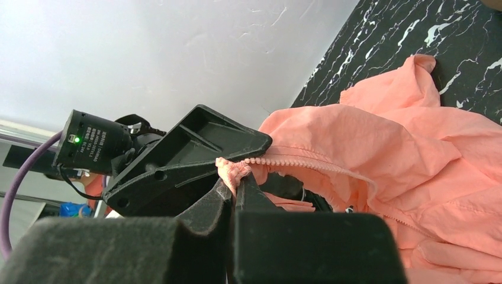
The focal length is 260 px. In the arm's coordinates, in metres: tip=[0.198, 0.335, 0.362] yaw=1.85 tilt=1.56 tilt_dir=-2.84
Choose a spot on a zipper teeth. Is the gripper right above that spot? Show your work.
Zipper teeth: at (277, 162)
Where the gripper would land: (483, 250)
Error right in the image ≈ 0.005 m, after correcting for the viewing angle (in raw pixels, the point is left of the landing spot)
Error up in the image ≈ 0.015 m
Image right, in the arm's axes = (cos(yaw), sin(yaw)) = (cos(1.85), sin(1.85)) = (-0.276, 0.961)
Image up, in the arm's axes = (-sin(yaw), cos(yaw)) = (-0.961, -0.276)
Move = error right * image right + error up * image up = 0.005 * (-0.276, 0.961) + 0.015 * (-0.961, -0.276) = (-0.016, 0.001) m
Goal = tip + move = (0.198, 0.335) + (-0.016, 0.001) = (0.182, 0.336) m
Distance to move = sqrt((-0.016)^2 + 0.001^2) = 0.016 m
Lined up (within 0.02 m)? 0.016 < 0.02, so yes
